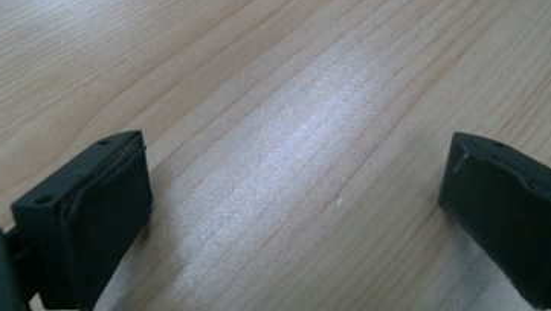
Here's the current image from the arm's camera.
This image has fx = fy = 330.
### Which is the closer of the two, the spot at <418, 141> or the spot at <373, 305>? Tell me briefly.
Closer: the spot at <373, 305>

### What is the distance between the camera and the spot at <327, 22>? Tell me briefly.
Roughly 5.2 inches.

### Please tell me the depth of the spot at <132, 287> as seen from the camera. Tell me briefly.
Somewhere near 3.6 inches.

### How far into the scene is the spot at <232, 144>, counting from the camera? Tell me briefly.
Approximately 4.3 inches.

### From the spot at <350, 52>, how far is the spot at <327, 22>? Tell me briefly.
About 0.7 inches, straight-line.

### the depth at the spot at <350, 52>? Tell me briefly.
4.9 inches.

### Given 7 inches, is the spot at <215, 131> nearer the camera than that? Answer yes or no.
yes

